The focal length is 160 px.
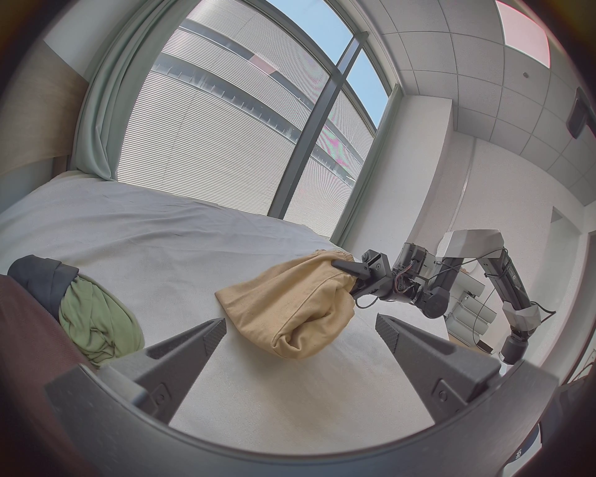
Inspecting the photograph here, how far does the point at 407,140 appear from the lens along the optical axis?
1.713 m

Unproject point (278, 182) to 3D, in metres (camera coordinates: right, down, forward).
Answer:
(-0.183, -0.531, 1.473)

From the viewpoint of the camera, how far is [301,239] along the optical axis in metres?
1.088

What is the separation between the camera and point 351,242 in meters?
2.133

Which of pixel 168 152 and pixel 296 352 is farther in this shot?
pixel 168 152

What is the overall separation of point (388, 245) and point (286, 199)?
1.356 meters

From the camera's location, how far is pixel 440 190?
6.384 ft

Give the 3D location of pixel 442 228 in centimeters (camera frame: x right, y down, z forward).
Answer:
(218.6, -15.4, 192.9)

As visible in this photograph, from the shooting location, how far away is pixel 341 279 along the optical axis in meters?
0.239

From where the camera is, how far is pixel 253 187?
1323 millimetres

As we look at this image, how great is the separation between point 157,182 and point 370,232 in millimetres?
2208

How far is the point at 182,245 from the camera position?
0.400m

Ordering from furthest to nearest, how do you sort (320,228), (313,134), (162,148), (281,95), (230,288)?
(320,228)
(313,134)
(281,95)
(162,148)
(230,288)

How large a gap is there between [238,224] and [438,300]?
83.3 cm

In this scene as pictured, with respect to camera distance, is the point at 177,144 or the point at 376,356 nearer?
the point at 376,356

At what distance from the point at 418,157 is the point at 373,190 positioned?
758 mm

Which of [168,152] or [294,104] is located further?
[294,104]

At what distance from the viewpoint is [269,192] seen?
1456 mm

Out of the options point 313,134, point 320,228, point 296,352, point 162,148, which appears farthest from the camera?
point 320,228

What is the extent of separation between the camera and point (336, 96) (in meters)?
1.238

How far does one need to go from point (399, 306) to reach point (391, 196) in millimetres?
1674

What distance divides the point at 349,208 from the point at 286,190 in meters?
0.969

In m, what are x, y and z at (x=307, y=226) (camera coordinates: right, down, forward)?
(0.111, -0.137, 1.816)
